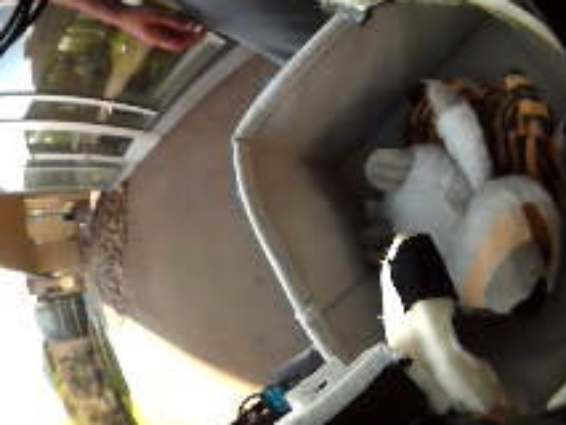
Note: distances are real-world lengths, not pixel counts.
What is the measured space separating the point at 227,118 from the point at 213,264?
1.208m

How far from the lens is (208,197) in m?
1.628

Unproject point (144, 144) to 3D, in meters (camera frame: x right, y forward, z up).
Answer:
(-1.781, 2.243, 0.963)

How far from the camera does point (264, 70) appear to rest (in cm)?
128.8

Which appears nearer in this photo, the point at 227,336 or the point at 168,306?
the point at 227,336

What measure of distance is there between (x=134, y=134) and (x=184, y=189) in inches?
45.02

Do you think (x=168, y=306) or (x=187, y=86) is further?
(x=168, y=306)

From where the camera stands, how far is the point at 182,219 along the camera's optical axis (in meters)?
1.887

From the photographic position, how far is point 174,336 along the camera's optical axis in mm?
2078

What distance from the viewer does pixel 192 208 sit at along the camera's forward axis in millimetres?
1771

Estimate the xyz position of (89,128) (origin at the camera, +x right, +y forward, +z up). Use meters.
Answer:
(-2.219, 1.627, 1.106)

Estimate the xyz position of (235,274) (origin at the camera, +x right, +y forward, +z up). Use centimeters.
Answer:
(-35.5, 144.5, -47.1)

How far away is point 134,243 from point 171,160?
76.03 inches

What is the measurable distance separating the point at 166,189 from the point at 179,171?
0.372m

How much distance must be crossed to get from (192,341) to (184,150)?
210.9 centimetres

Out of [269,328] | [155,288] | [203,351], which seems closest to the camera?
[269,328]

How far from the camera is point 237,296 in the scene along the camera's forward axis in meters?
1.430

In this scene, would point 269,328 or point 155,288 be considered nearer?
point 269,328

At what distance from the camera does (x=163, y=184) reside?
7.071 feet

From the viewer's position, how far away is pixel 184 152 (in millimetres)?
1865

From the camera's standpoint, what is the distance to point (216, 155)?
5.132 ft

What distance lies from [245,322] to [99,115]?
2659 millimetres

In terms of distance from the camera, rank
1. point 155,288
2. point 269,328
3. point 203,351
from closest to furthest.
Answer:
1. point 269,328
2. point 203,351
3. point 155,288
